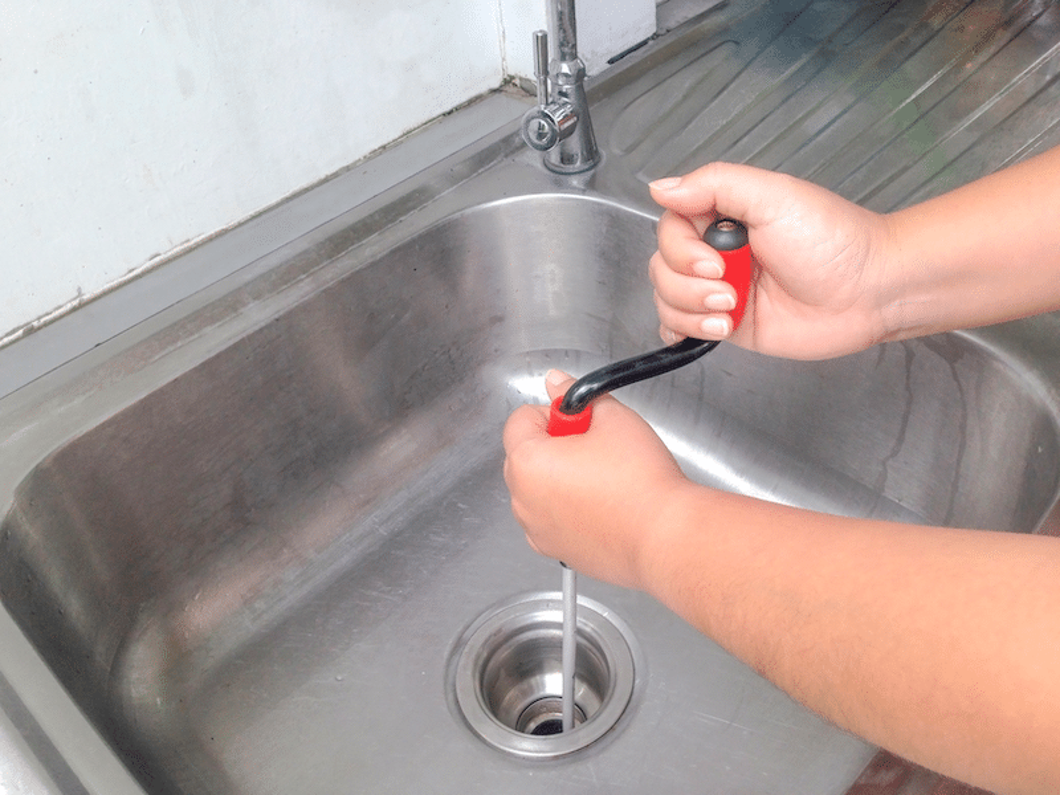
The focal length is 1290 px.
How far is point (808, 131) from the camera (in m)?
0.890
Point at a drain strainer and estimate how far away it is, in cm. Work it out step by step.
Pixel: (534, 676)
Opposite edges: (455, 690), (632, 660)
Size in pixels = √((632 − 455)² + (690 − 660)²) = 180 px
Physical size ≈ 11.3 cm
Depth = focal length × physical size ÷ size in pixels = 1290 × 11.3 ÷ 180 = 81.0 cm
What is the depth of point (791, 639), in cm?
51.0
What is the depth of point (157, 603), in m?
0.761
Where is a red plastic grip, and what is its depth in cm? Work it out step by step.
Pixel: (733, 260)
Opposite edges: (725, 219), (738, 326)
Size in pixels = √((738 − 725)² + (326 − 219)²) = 108 px
Physical size ≈ 5.4 cm
Depth = focal length × physical size ÷ size in pixels = 1290 × 5.4 ÷ 108 = 64.5 cm
